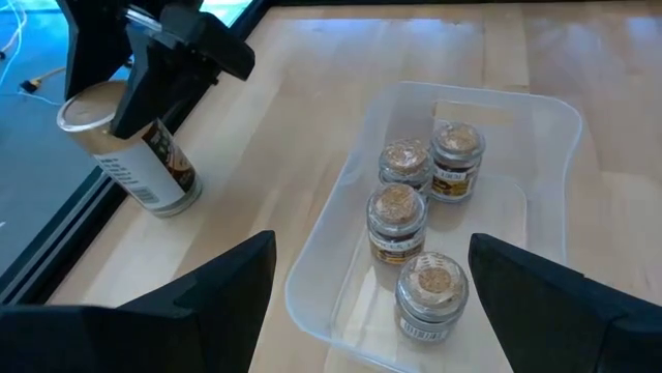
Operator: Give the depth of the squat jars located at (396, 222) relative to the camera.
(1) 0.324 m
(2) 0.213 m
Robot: (2) 0.213 m
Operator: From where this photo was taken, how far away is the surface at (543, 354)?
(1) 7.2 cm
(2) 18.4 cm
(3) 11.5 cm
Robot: (1) 7.2 cm
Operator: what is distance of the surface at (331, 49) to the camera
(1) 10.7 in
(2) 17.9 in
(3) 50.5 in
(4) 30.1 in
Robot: (2) 17.9 in
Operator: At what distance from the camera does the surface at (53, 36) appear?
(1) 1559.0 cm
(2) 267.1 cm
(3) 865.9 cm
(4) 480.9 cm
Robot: (2) 267.1 cm
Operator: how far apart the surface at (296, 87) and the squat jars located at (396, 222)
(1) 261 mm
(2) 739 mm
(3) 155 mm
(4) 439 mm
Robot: (1) 261 mm
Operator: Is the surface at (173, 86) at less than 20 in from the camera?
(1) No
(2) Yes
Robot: (2) Yes
